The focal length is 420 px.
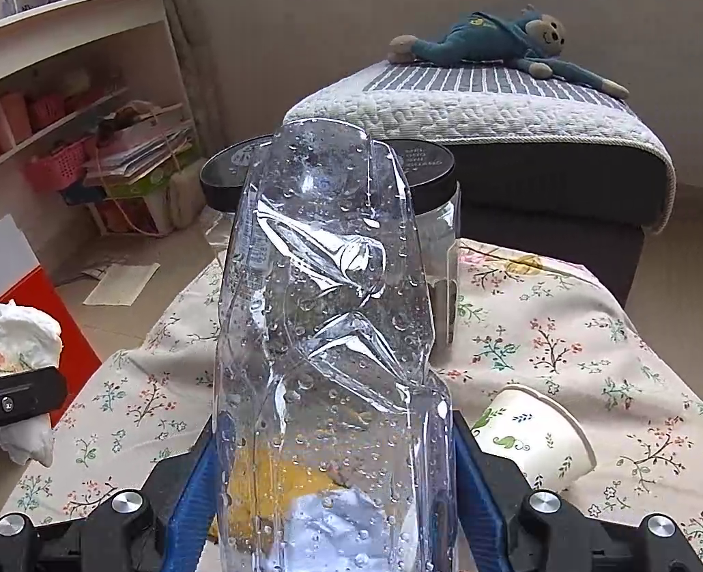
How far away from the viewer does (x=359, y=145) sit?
0.140 m

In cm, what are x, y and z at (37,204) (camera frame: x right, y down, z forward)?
(-98.2, -27.8, 104.4)

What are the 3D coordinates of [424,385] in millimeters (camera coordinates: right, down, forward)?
(18, 24, 99)

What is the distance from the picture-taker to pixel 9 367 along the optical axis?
128mm

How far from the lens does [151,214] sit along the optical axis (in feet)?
3.663

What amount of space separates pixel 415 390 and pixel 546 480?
16.4cm

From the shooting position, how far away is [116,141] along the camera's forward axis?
0.961 metres

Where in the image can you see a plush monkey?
(502, 41)

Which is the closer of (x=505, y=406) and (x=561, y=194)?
(x=505, y=406)

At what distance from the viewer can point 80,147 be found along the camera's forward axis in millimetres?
991

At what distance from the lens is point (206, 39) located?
1.101 m

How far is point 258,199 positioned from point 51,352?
0.118 metres

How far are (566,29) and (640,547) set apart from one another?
1.143 m

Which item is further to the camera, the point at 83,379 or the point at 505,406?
the point at 83,379

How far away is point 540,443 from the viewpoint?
213 mm

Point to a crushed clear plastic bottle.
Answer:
(331, 363)

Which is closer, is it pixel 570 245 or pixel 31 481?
pixel 31 481

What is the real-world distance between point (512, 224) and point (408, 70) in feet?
1.219

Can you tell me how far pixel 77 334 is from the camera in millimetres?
646
